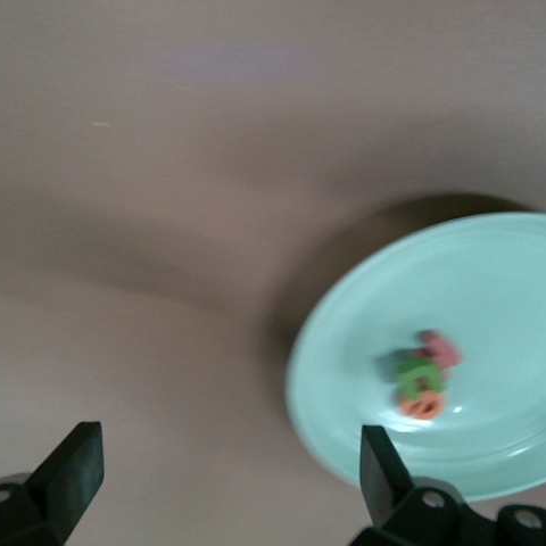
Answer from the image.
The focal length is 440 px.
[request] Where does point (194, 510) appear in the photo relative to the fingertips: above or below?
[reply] below
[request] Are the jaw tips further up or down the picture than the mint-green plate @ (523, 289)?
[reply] down
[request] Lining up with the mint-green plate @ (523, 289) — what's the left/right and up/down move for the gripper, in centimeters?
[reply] right by 15.0 centimetres and up by 4.3 centimetres
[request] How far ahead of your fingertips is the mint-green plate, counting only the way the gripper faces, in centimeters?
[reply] 7.4 centimetres
